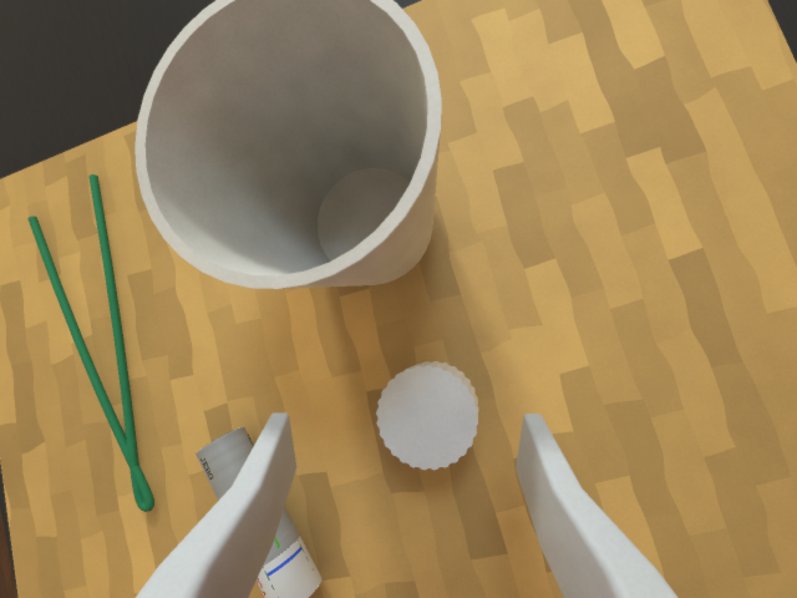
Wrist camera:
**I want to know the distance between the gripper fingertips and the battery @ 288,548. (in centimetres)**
About 8.1cm

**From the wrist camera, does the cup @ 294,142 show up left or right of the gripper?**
Left

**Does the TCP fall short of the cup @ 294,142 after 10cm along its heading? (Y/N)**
N

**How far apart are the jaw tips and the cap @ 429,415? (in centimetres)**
About 2.4cm

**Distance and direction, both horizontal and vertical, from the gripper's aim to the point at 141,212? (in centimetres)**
13.3cm to the left; 4.3cm up

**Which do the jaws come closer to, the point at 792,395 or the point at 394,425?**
The point at 394,425

